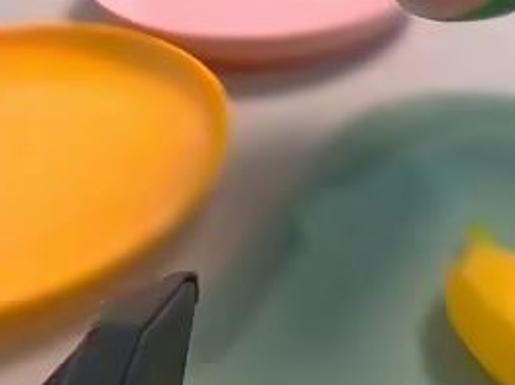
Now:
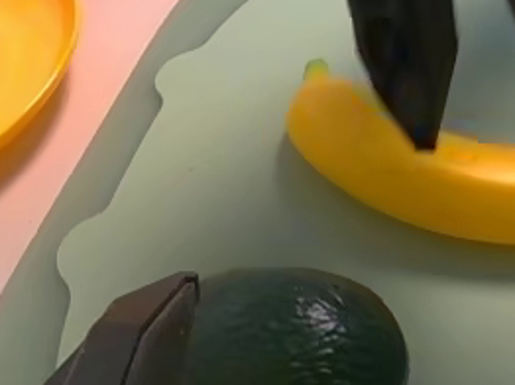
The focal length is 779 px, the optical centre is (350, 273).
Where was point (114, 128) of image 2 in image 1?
[245, 263]
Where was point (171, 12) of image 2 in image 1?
[324, 145]
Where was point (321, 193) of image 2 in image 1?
[474, 382]
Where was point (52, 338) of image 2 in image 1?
out of view
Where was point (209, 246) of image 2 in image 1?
out of view
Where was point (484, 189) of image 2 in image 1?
out of view
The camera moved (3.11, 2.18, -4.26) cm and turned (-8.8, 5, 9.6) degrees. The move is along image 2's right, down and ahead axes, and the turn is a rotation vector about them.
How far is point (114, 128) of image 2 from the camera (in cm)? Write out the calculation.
Same point in image 1: (245, 263)
Lens distortion: small
Without the rotation = (245, 263) rotated by (8.8, -5, -9.6) degrees = (163, 166)
Parallax in x = 163 − 114 = 49 px
Pixels from centre = 163 − 350 = -187 px
Depth = (focal length × move right − pixels from centre × move ahead) / parallax = (779 × 3.11 − (-187) × (-4.26)) / 49 = (2422.69 − 796.62) / 49 = 1626.07 / 49 = 33.2 cm
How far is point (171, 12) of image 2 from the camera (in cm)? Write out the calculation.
Same point in image 1: (324, 145)
Lens distortion: small
Without the rotation = (324, 145) rotated by (8.8, -5, -9.6) degrees = (221, 29)
Parallax in x = 221 − 171 = 50 px
Pixels from centre = 221 − 350 = -129 px
Depth = (focal length × move right − pixels from centre × move ahead) / parallax = (779 × 3.11 − (-129) × (-4.26)) / 50 = (2422.69 − 549.54) / 50 = 1873.15 / 50 = 37.5 cm
